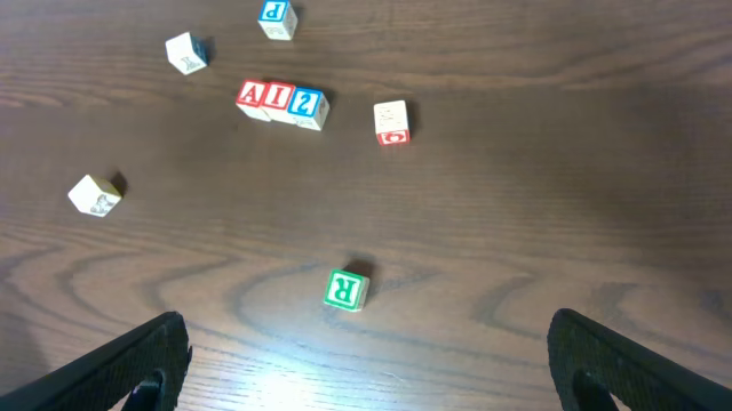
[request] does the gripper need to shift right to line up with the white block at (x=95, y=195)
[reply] No
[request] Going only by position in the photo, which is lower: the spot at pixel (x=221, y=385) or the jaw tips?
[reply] The spot at pixel (x=221, y=385)
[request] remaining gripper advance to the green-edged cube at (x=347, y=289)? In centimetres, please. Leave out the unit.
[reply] 18.3
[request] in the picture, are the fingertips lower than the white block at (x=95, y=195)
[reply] Yes
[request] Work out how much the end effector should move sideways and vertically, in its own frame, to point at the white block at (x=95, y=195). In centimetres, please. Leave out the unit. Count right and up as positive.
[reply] -28.4, -8.2
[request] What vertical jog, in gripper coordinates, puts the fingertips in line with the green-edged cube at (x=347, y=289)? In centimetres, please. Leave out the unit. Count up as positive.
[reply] -12.4
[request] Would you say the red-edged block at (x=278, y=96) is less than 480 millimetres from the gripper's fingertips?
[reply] Yes
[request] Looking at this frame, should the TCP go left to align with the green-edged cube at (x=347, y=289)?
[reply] Yes
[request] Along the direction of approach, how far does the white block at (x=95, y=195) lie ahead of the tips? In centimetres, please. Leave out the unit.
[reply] 28.3
